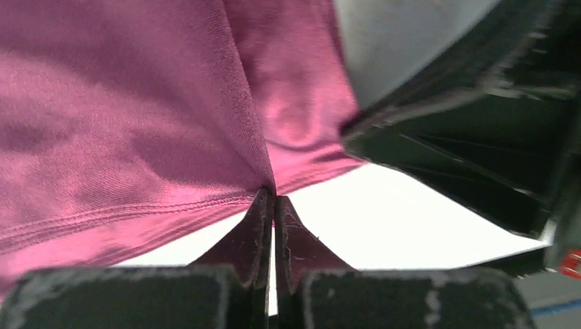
lens-to-spot at x=146, y=251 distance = 0.207 metres
camera-to-spot at x=370, y=2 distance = 0.136 metres
closer one (the spot at x=306, y=11, the spot at x=5, y=247) = The spot at x=306, y=11
viewer distance to the spot at x=304, y=108 = 0.154 metres
the spot at x=152, y=114 distance from viewpoint = 0.150 metres
range to the spot at x=294, y=263 = 0.078 metres
